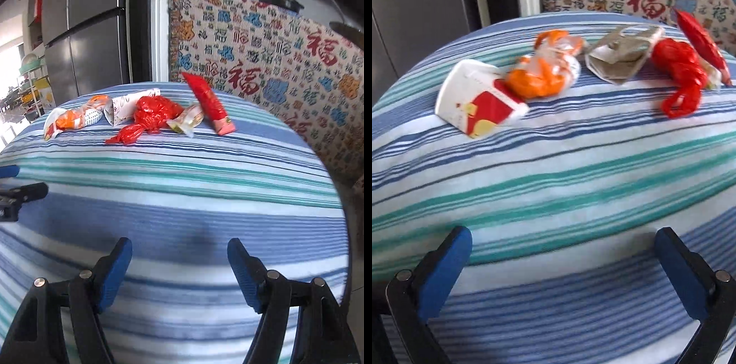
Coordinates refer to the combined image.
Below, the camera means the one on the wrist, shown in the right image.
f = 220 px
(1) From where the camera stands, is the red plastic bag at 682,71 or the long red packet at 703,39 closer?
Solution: The red plastic bag
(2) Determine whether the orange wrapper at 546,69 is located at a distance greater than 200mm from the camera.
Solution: No
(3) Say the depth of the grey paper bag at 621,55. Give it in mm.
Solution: Approximately 163mm
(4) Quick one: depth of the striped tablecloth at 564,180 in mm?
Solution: Approximately 134mm
